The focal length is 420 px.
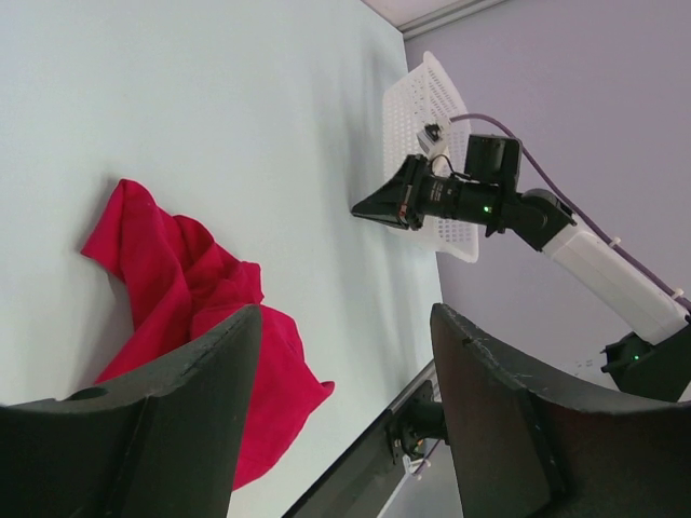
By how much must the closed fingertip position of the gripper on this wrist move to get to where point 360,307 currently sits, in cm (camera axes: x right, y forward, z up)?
(1.8, 50.0, -5.1)

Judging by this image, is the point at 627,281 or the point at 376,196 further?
the point at 376,196

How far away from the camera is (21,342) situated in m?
0.271

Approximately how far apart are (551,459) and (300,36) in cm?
63.2

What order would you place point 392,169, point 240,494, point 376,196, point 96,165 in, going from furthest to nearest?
point 392,169
point 376,196
point 240,494
point 96,165

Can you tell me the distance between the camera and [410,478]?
2.403ft

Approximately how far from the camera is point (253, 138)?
479mm

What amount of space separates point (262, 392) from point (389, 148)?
53.6 cm

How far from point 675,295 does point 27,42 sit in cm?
71.1

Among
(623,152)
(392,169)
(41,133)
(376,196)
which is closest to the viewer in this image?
(41,133)

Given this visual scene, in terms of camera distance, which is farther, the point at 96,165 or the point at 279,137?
the point at 279,137

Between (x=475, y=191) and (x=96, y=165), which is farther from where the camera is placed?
(x=475, y=191)

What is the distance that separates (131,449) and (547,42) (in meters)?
1.001

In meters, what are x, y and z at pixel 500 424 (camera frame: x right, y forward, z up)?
(0.030, 0.083, -0.032)

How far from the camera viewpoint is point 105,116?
0.334 metres

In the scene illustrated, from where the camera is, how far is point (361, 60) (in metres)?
0.735

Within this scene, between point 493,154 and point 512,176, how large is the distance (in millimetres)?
36

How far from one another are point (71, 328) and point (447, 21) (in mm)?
928

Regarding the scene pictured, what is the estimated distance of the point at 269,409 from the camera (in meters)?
0.320

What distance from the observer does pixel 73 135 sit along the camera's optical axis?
12.26 inches

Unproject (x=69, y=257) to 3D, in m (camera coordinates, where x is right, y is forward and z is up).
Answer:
(-0.201, 0.301, 0.004)

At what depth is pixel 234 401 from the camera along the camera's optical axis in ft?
0.379

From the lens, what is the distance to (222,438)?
0.106 metres

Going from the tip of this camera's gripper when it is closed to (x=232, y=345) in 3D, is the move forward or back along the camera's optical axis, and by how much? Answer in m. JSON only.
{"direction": "back", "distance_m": 0.036}

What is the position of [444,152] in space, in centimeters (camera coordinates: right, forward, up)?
(14.2, 62.8, 16.4)

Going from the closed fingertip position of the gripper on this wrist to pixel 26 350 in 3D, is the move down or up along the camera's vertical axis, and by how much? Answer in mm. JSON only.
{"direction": "down", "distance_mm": 40}

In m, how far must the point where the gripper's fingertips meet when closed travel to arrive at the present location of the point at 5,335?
0.247
